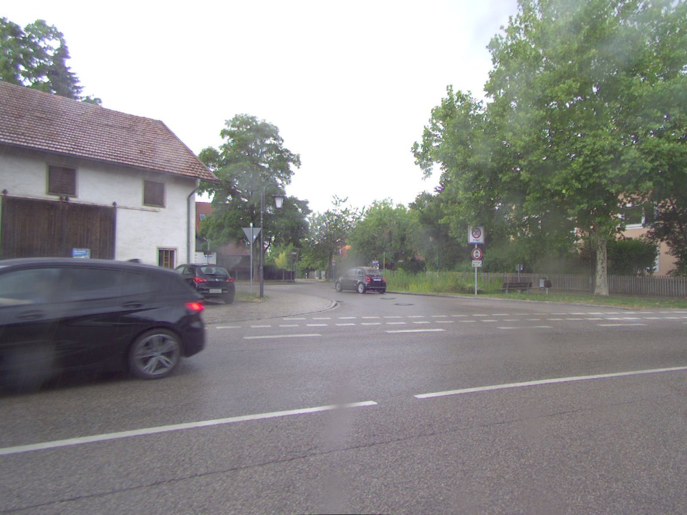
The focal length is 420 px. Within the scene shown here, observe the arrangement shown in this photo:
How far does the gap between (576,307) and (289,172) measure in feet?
106

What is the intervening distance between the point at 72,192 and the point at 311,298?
9.82m

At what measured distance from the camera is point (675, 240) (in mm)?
19618

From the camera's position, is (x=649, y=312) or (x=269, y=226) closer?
(x=649, y=312)

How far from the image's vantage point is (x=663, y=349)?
7.39m

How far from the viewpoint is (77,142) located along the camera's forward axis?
16.2 m

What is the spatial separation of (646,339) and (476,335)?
3.30 metres

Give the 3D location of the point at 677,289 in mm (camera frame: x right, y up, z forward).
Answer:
(16411, -1516, 20637)

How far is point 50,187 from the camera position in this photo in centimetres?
1563

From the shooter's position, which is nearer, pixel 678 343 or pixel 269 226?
pixel 678 343

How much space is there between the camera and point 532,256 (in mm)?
28411

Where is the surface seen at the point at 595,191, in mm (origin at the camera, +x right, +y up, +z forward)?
(10140, 2560, 16925)

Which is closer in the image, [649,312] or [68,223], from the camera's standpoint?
[649,312]

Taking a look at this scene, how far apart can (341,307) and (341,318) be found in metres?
2.73

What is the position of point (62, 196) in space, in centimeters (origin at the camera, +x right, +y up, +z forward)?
(-1047, 217, 1583)

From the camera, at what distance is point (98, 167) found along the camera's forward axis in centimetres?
1683

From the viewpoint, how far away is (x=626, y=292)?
800 inches

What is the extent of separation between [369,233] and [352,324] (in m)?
46.1

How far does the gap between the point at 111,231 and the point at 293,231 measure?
22.2 meters

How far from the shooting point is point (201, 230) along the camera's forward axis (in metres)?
40.4

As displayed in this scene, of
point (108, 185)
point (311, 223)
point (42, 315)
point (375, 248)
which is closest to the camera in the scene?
point (42, 315)

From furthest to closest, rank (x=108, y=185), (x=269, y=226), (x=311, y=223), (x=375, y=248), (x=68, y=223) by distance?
(x=375, y=248), (x=311, y=223), (x=269, y=226), (x=108, y=185), (x=68, y=223)

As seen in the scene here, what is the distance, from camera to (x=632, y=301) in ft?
53.2
